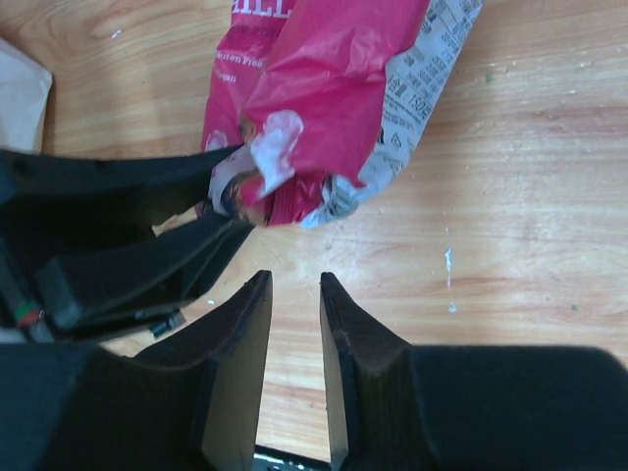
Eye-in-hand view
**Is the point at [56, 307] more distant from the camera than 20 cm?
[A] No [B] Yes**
[A] No

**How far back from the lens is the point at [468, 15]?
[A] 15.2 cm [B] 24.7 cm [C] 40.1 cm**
[A] 15.2 cm

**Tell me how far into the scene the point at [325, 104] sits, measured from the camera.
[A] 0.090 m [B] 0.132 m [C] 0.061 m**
[B] 0.132 m

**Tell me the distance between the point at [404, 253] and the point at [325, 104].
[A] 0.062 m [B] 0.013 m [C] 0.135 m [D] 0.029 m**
[C] 0.135 m

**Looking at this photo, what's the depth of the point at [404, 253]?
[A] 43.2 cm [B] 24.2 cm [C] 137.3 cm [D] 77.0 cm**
[B] 24.2 cm

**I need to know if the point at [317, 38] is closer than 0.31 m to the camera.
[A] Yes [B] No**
[A] Yes

